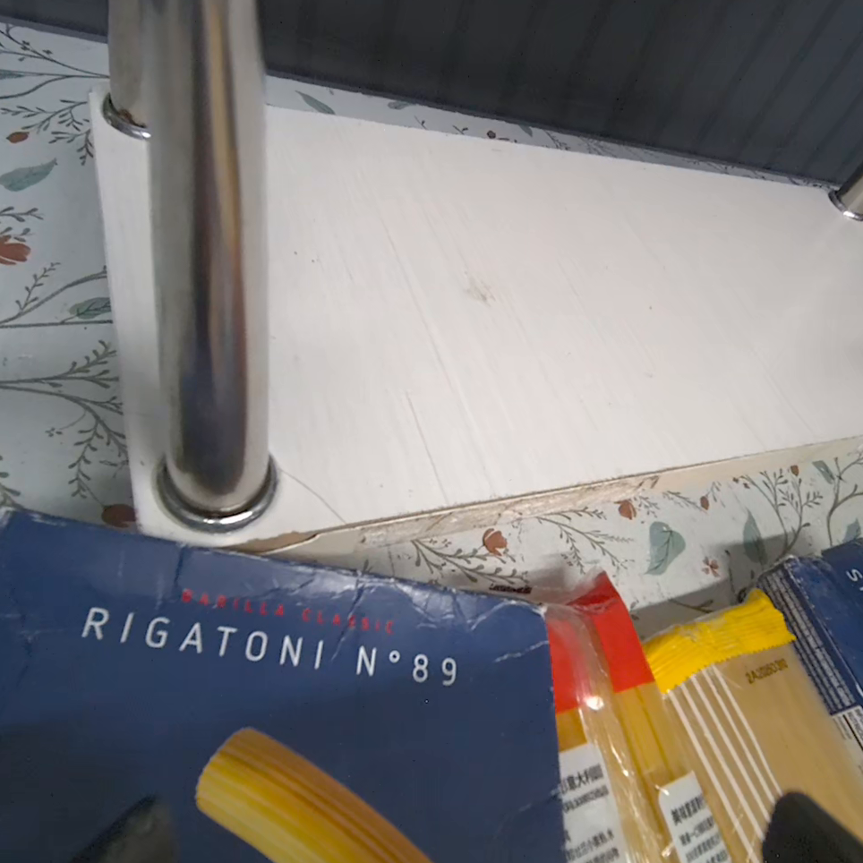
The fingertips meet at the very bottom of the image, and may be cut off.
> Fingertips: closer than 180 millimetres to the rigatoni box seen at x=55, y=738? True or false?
True.
